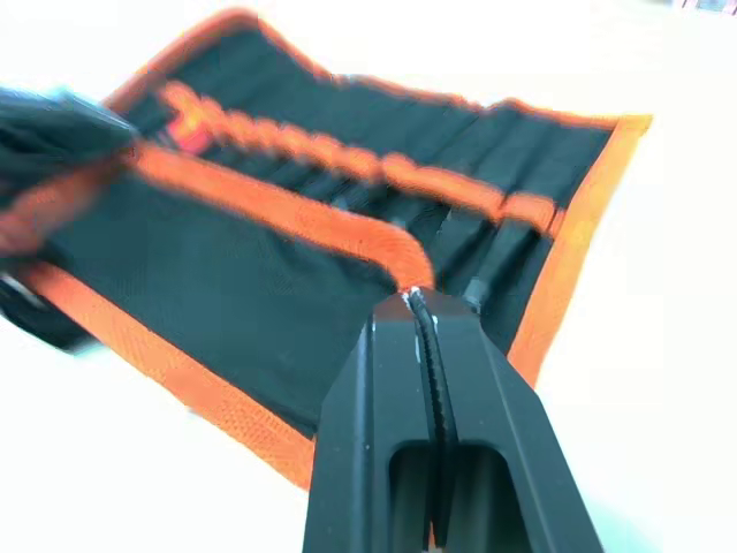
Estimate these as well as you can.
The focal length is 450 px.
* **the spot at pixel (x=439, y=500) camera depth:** 61 mm
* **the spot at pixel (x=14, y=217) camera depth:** 157 mm
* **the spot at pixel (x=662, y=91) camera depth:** 199 mm
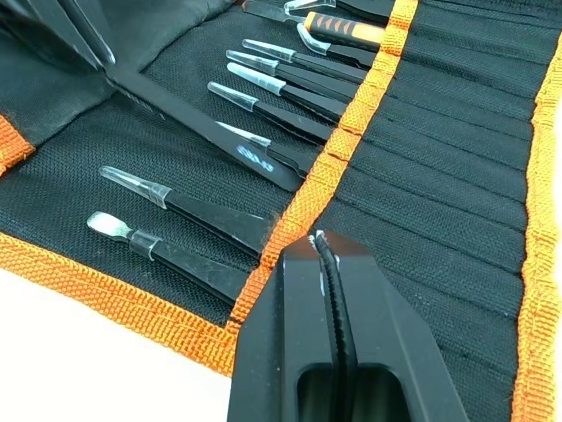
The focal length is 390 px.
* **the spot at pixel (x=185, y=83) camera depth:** 152 mm
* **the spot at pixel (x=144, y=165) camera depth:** 127 mm
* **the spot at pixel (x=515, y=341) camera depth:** 95 mm
